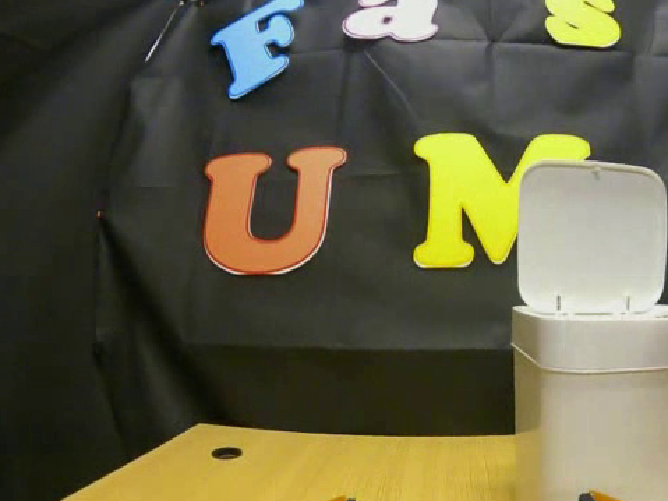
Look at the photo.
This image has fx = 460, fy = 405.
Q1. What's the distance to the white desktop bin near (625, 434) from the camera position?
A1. About 24.6 cm.

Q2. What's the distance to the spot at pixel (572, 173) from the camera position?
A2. About 42.9 cm.

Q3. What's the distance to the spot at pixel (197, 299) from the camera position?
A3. About 84.1 cm.

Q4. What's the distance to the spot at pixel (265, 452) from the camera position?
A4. About 64.8 cm.

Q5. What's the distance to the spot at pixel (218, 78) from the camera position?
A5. About 95.1 cm.

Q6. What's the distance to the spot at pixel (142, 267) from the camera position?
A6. About 86.4 cm.

